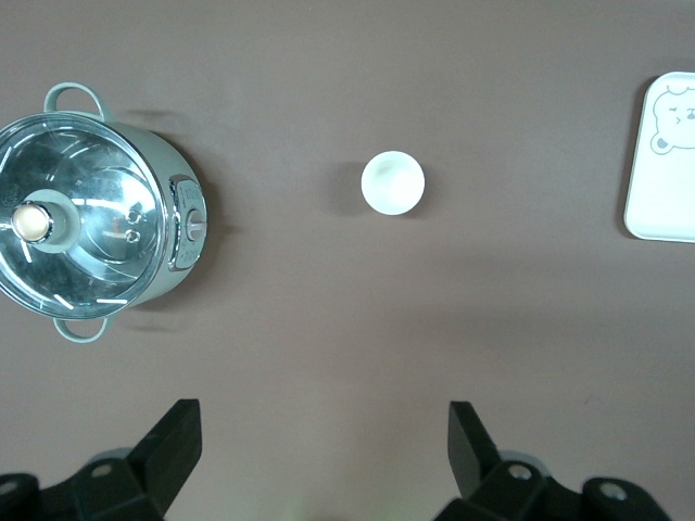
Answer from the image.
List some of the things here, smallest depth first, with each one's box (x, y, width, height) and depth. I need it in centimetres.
1. electric cooking pot: [0, 82, 207, 261]; 54.4 cm
2. white round cup: [362, 151, 63, 64]; 54.8 cm
3. white plastic tray: [624, 72, 71, 170]; 57.9 cm

